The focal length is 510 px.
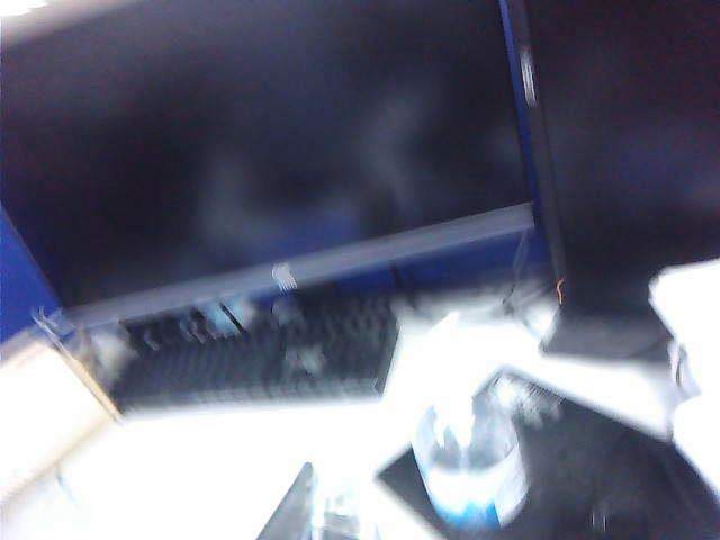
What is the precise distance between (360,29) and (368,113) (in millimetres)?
79

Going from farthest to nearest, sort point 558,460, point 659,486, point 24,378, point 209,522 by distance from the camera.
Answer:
point 24,378, point 209,522, point 558,460, point 659,486

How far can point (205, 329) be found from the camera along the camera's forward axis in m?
0.79

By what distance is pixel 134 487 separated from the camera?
58.2 cm

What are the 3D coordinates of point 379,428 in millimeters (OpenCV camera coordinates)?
(14, 174, 559)

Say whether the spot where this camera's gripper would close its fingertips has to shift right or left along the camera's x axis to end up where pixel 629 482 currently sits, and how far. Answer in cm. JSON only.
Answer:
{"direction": "right", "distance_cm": 22.4}

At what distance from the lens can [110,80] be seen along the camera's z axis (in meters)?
0.54

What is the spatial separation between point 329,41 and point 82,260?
0.41 meters

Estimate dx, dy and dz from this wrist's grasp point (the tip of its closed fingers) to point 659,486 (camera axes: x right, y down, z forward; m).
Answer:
(0.242, 0.136, 0.312)

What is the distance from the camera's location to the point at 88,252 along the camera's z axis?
25.50 inches

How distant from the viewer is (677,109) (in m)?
0.44

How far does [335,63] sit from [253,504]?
45.1 cm

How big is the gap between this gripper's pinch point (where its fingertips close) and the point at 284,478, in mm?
479

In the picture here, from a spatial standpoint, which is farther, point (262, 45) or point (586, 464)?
point (262, 45)

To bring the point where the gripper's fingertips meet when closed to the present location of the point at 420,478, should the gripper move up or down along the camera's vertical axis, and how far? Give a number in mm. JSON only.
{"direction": "down", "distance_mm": 161}

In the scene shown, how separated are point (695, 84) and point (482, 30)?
0.19 meters

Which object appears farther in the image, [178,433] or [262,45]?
[178,433]

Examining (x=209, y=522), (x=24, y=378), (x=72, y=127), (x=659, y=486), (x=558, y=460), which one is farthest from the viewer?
(x=24, y=378)

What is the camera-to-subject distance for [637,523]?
1.271 ft

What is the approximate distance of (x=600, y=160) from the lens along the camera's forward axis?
0.49 m

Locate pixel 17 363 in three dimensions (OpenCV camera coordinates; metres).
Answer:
(-0.429, 0.118, 0.631)

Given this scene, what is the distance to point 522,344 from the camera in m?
0.62

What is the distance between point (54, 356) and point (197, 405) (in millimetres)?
192

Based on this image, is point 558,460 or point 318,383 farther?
point 318,383

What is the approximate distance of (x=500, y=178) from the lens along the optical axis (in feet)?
1.85

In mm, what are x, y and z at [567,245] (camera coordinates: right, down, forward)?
(215, -24, 549)

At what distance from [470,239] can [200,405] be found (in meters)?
0.41
